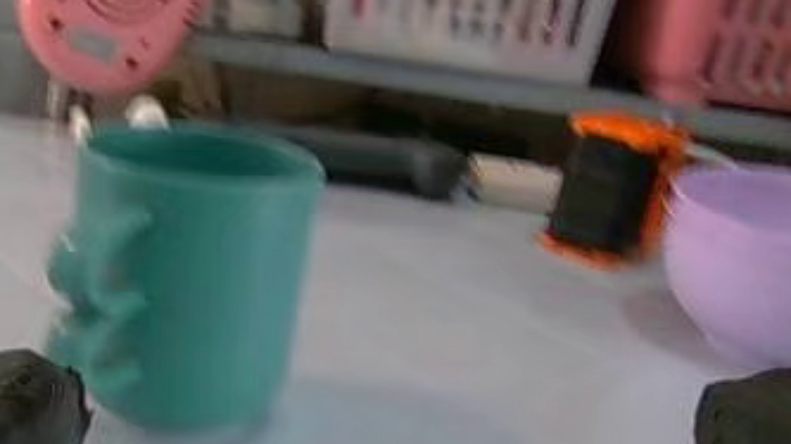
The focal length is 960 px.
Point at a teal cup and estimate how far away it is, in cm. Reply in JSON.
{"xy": [179, 264], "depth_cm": 29.3}
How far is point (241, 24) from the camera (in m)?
0.786
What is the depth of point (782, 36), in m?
0.732
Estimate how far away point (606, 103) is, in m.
0.760
